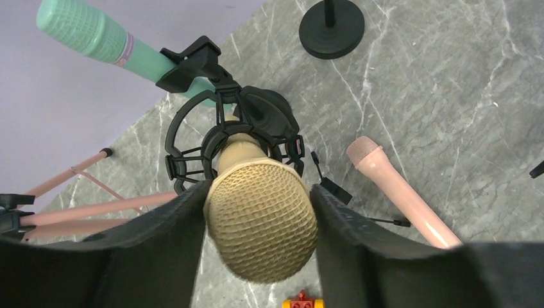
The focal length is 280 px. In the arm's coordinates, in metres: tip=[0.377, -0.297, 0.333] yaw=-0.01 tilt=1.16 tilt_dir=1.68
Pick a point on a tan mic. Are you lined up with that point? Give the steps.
Tan mic: pixel (261, 221)
Where the gripper would land if lowered straight down: (259, 188)
Offset right in the image ≈ 0.011 m
Offset up in the image ≈ -0.019 m
Image right, in the arm's axes = (cos(yaw), sin(yaw)) = (cos(-0.01), sin(-0.01)) = (1.000, -0.010)
Image up, in the arm's axes = (-sin(yaw), cos(yaw)) = (0.010, 1.000)
Move = offset right × image right + offset up × image up = 0.011 × (1.000, -0.010) + (-0.019) × (0.010, 1.000) = (0.011, -0.019) m
Goal = tip + move = (0.377, -0.297) + (0.011, -0.019) = (0.388, -0.316) m
Length of the move = √(0.011² + (-0.019)²) = 0.022 m
Lined up (within 0.02 m)? 0.022 ≥ 0.02, so no
